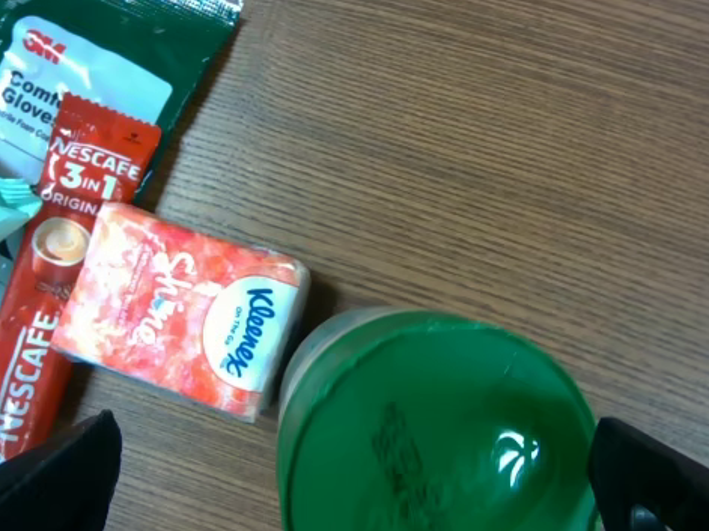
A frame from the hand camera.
Camera-to-point (154, 361) range? Use a full sentence. -> The camera is separated from point (154, 361) by 159 millimetres.
Tell me if point (691, 492) is nearer to the camera than 150 millimetres. -> yes
Which object lies further away from the lens, point (208, 394) or point (244, 21)? Use a full sentence. -> Given point (208, 394) and point (244, 21), the farther one from the lens is point (244, 21).
Point (607, 116) — depth? Use a full sentence. -> The depth at point (607, 116) is 185 millimetres.
What's the camera depth reading for point (652, 414)? Use a full sentence. -> The z-distance from the camera to point (652, 414) is 177 millimetres.
In this picture, how far from the camera is point (137, 489)? Use a full sentence. -> Relative to the camera, point (137, 489) sits at a depth of 182 millimetres.
